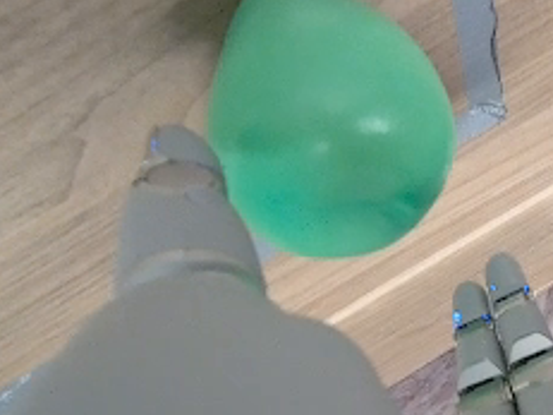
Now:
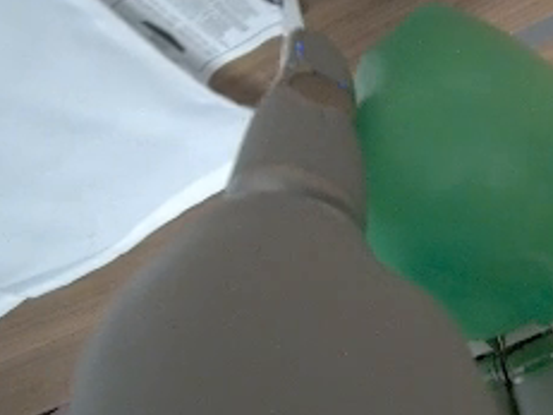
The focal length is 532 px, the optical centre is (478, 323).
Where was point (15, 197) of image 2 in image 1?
out of view
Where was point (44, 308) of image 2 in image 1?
out of view
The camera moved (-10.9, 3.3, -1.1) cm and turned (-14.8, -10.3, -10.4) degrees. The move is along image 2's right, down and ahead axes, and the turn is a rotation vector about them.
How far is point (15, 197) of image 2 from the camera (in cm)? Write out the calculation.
Same point in image 1: out of view, so can't triangulate
Depth ≈ 26.3 cm
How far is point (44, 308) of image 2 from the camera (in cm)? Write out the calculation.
Same point in image 1: out of view, so can't triangulate
Depth ≈ 39.0 cm
